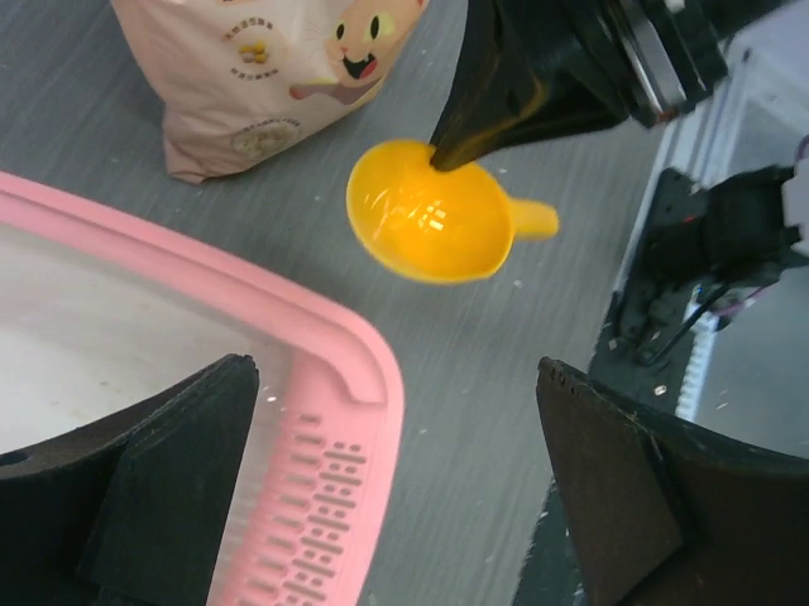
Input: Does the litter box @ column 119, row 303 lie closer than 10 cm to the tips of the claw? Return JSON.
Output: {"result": false}
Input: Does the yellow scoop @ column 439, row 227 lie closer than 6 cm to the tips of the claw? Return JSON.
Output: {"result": false}
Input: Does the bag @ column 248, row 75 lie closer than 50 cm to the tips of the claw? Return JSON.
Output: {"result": true}
